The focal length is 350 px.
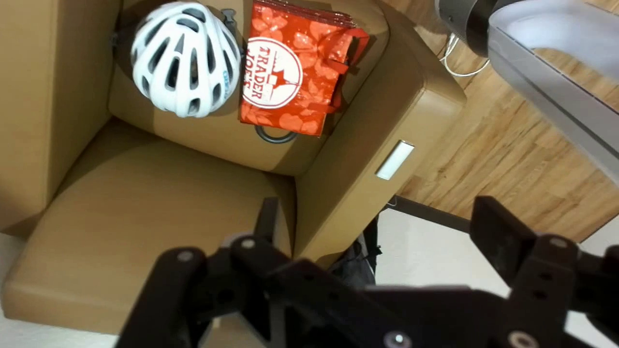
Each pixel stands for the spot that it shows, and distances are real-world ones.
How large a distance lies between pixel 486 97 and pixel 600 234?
1.128 metres

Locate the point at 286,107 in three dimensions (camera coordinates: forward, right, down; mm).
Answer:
(823, -60, -157)

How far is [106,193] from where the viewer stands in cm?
82.8

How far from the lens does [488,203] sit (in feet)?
0.484

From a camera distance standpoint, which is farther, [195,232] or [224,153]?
[224,153]

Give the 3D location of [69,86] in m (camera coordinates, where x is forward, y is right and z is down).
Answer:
(0.626, -0.427, -0.155)

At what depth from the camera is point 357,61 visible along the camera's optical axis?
828mm

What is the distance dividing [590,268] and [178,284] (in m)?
0.124

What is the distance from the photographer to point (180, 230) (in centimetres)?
84.4

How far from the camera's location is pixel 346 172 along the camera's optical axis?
32.08 inches

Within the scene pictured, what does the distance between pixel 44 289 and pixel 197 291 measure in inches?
30.88

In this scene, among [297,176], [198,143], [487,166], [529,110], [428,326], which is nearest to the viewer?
[428,326]

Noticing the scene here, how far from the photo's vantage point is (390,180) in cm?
75.9

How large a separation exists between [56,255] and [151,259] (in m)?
0.175

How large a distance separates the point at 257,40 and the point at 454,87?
0.393 metres

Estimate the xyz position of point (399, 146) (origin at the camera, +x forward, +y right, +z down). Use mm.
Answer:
(693, 170, -55)

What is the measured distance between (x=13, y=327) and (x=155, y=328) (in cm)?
94.7

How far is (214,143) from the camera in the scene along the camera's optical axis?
0.949 meters

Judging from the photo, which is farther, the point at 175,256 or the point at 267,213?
the point at 267,213

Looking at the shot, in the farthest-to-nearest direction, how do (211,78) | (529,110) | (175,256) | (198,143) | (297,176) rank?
(529,110) → (297,176) → (198,143) → (211,78) → (175,256)

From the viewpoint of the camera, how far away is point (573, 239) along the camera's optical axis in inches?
76.71

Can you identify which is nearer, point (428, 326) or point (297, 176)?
point (428, 326)

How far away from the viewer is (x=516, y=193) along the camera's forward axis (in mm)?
1719
